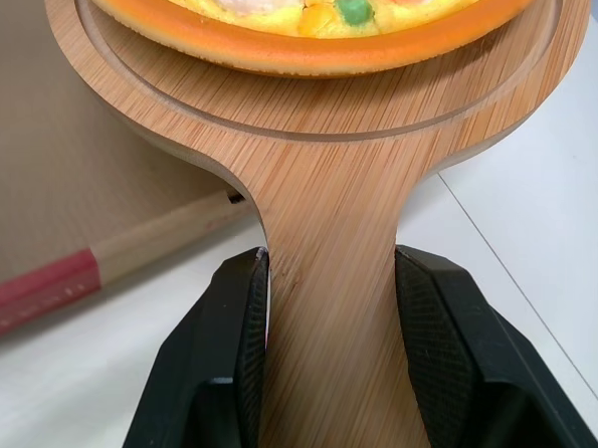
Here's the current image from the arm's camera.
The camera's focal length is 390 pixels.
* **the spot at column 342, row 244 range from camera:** 9.7 centimetres
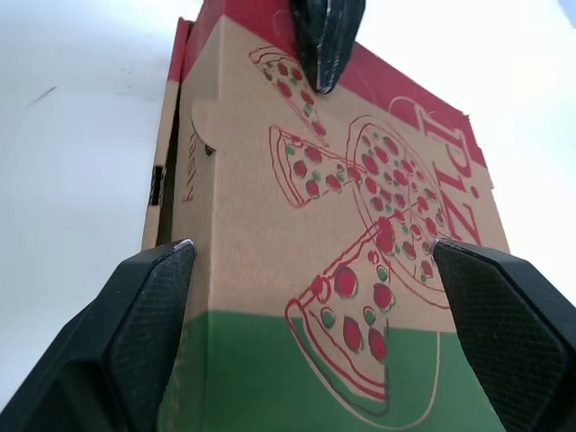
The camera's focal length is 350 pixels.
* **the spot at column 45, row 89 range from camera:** 15.7 centimetres
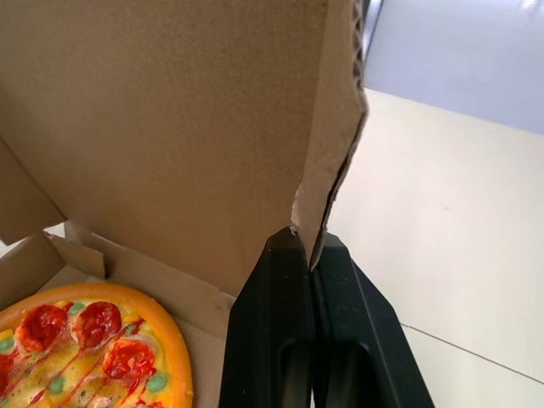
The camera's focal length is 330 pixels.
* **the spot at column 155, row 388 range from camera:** 20.4 centimetres
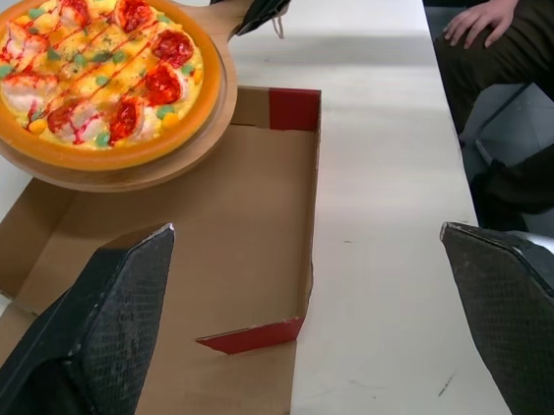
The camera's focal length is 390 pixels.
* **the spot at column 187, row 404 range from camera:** 23.1 centimetres
